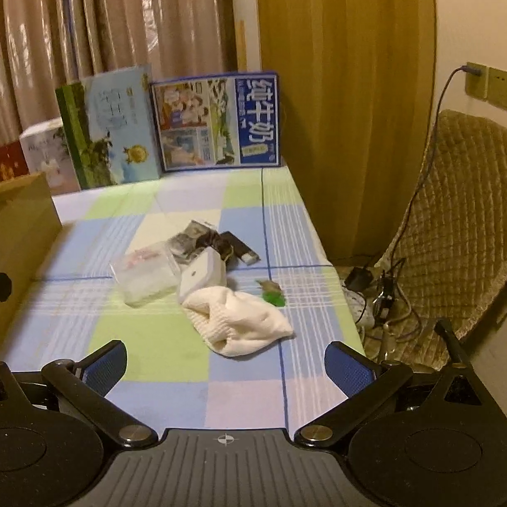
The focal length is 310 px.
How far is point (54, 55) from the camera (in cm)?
115.4
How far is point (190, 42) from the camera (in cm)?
123.3
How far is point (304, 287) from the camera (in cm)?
39.9
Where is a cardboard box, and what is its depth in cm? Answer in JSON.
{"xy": [6, 227], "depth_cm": 38.2}
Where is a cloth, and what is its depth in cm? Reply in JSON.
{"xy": [236, 324], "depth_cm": 30.8}
